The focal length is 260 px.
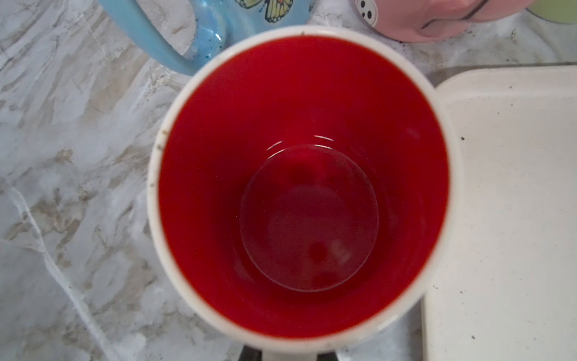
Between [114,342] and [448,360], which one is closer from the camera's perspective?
[448,360]

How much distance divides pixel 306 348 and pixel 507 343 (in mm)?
124

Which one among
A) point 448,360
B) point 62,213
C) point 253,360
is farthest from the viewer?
point 62,213

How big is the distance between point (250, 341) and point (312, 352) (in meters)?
0.015

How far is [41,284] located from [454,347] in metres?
0.240

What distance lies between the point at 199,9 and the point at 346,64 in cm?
10.4

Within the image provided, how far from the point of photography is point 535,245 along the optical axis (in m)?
0.129

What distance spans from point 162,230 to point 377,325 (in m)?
0.060

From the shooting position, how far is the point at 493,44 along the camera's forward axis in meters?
0.160

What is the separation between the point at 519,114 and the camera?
0.476 feet

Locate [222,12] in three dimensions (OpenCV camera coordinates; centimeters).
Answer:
(-3.5, -8.3, 14.4)

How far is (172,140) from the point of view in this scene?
82mm

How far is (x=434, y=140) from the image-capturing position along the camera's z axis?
0.240 ft

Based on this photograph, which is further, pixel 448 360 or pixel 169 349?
pixel 169 349

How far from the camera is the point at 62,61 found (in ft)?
0.664

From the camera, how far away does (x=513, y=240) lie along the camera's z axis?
0.430 ft

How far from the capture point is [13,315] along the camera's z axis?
0.528 ft

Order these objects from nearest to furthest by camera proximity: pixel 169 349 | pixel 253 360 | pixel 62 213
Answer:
1. pixel 253 360
2. pixel 169 349
3. pixel 62 213

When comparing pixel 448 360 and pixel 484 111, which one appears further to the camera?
pixel 484 111

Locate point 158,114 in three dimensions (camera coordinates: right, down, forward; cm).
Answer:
(-8.8, -4.1, 18.0)

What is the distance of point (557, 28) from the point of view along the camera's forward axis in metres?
0.157

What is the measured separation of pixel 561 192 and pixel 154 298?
0.228 m

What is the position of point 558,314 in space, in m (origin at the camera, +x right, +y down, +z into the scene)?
(0.130, 0.060, 0.121)
